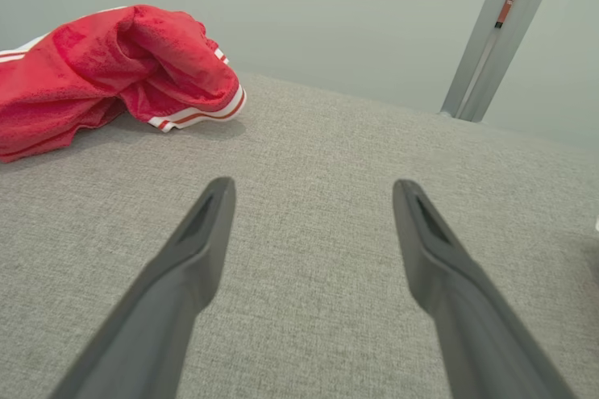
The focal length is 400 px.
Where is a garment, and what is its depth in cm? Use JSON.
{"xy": [131, 59], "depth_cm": 26.5}
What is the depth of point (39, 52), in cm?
25.4
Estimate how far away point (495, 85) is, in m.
0.688
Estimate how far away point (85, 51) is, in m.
0.251
